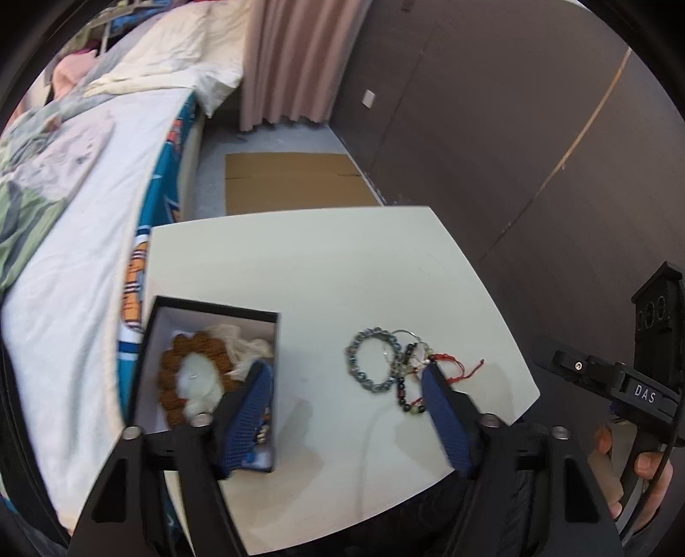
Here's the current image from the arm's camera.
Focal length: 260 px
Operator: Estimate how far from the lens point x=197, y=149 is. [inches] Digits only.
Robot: 32.2
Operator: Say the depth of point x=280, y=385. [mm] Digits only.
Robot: 221
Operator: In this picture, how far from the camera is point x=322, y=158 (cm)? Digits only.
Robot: 128.6
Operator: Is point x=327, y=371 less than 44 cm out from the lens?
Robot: Yes
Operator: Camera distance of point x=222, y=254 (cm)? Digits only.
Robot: 27.6
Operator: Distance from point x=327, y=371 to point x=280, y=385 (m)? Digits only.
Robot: 0.047
